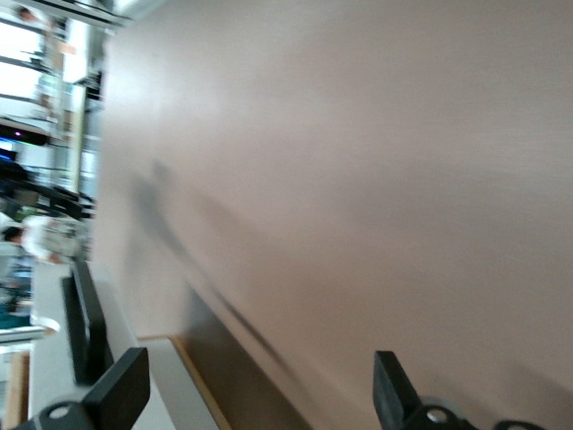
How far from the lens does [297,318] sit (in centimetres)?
31.9

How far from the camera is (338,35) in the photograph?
284 millimetres

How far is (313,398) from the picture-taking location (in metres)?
0.297

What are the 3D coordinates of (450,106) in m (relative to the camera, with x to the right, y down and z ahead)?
(0.088, -0.059, 0.204)

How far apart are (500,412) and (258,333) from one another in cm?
23.5

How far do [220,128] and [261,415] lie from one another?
32.2cm

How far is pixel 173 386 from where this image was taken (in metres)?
0.478

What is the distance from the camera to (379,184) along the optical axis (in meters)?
0.245

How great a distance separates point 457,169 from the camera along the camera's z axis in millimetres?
200

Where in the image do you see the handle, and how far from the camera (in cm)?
(83, 321), 31.2 cm

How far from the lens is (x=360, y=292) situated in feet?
0.844

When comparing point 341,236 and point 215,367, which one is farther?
point 215,367

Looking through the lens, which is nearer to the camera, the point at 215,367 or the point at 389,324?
the point at 389,324

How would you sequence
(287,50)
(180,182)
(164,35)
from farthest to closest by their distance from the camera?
(164,35), (180,182), (287,50)

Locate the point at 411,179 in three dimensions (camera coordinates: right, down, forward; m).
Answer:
(0.074, -0.021, 0.224)

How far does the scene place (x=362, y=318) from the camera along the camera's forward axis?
0.255 meters

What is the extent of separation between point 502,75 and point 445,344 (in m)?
0.139

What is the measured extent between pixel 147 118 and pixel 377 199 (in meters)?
0.667
